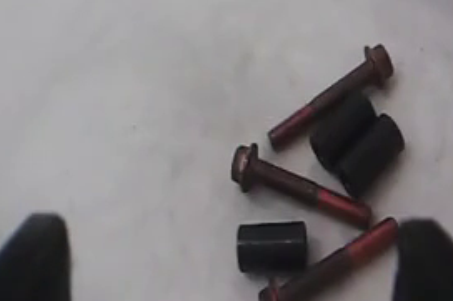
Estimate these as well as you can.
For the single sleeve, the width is 21 mm.
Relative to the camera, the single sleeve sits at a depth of 374 mm.
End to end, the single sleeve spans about 31 mm.
